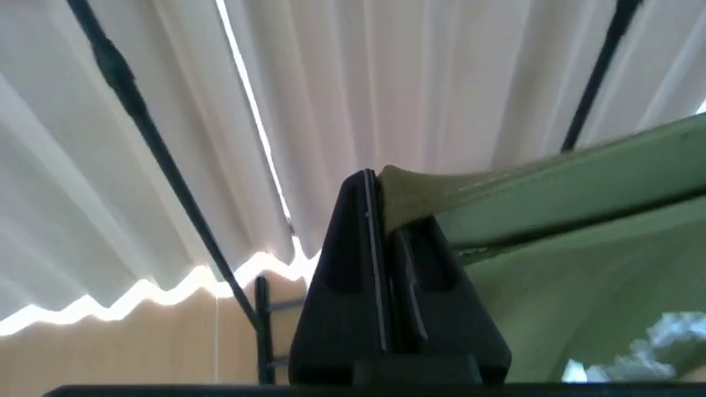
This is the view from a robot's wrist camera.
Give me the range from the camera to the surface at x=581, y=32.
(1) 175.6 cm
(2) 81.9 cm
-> (2)
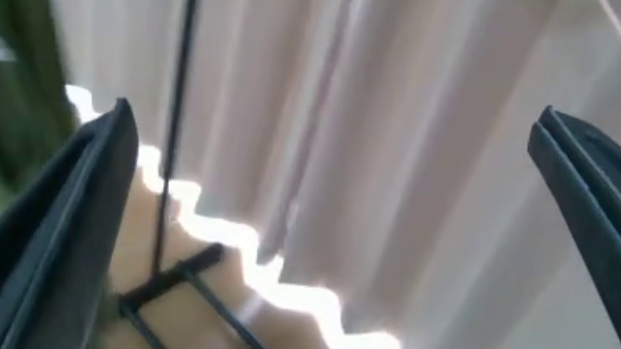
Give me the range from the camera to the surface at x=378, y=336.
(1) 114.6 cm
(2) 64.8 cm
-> (1)
